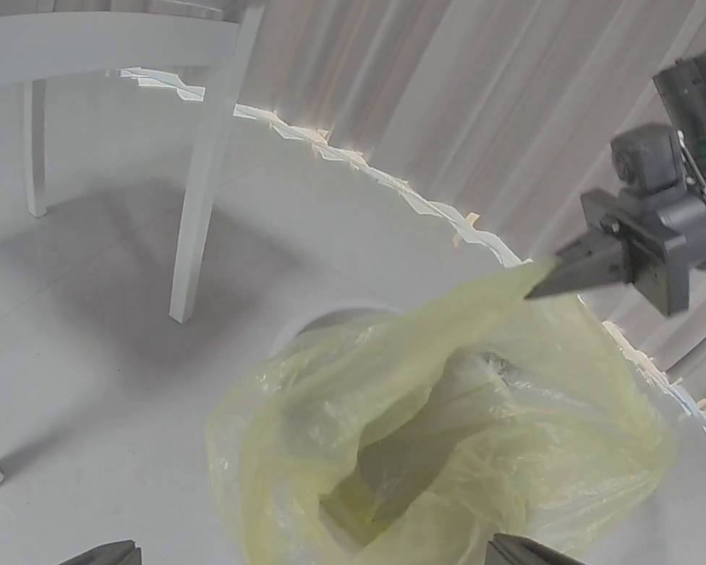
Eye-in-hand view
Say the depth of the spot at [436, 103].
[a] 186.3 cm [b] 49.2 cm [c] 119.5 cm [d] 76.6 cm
[c] 119.5 cm
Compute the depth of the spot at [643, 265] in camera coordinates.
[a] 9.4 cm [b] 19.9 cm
[b] 19.9 cm
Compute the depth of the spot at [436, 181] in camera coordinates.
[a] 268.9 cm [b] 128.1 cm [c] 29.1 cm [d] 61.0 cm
[b] 128.1 cm
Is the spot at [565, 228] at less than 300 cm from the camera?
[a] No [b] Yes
[b] Yes
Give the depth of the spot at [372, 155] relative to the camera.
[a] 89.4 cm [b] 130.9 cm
[b] 130.9 cm
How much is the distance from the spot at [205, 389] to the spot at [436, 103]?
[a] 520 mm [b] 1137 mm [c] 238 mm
[b] 1137 mm
